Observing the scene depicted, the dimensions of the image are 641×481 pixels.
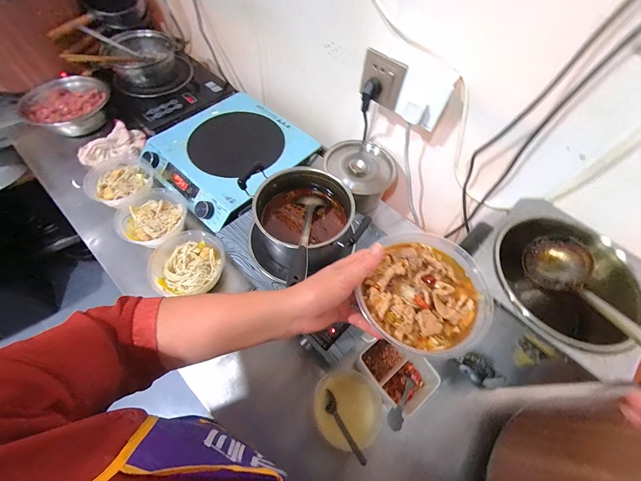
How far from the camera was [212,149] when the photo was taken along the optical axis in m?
0.734

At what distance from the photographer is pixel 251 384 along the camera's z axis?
528mm

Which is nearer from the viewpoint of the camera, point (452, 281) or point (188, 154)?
point (452, 281)

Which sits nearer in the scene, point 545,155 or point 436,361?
point 545,155

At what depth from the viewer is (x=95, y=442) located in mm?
205

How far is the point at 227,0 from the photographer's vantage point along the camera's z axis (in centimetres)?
71.4

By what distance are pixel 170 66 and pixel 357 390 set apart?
0.951 m

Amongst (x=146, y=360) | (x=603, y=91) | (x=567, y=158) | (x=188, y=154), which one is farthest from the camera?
(x=188, y=154)

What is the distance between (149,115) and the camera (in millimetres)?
764

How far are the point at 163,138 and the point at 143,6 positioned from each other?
438 mm

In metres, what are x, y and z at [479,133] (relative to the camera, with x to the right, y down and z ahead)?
(0.315, -0.212, 0.554)

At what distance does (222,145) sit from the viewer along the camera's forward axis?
74.5 centimetres

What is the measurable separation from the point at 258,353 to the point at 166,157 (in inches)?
20.66

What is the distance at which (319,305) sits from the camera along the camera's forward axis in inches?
11.41

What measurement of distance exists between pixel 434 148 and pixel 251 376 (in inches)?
23.97

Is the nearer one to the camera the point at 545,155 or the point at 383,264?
the point at 383,264

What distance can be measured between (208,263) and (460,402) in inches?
22.23

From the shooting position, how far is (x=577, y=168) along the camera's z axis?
0.483 metres

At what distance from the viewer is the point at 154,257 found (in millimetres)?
565

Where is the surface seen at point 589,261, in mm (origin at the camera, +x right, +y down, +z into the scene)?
(334, 26, 348)

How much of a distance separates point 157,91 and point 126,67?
0.085m

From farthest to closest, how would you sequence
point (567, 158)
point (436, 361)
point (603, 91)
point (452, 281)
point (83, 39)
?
point (83, 39)
point (436, 361)
point (567, 158)
point (603, 91)
point (452, 281)

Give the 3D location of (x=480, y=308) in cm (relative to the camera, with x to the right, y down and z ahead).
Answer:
(17.7, 7.5, 31.0)
